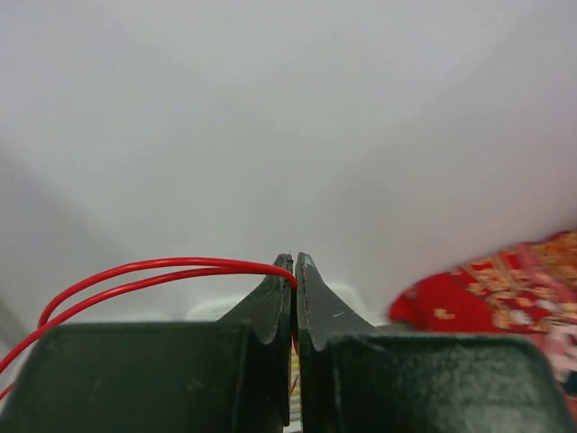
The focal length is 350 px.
the point at <151, 289> vs the point at <264, 37> closest: the point at <264, 37>
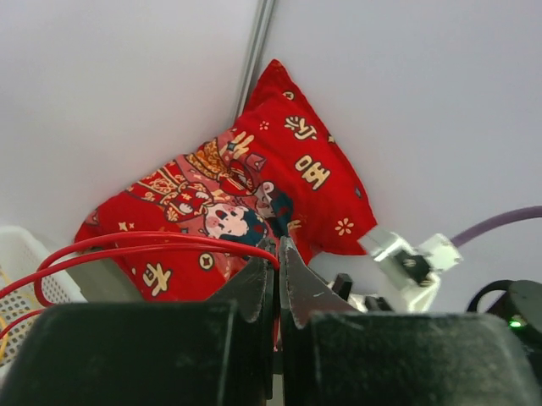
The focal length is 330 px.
the point at <162, 50> vs the point at <257, 66> closest: the point at <162, 50>
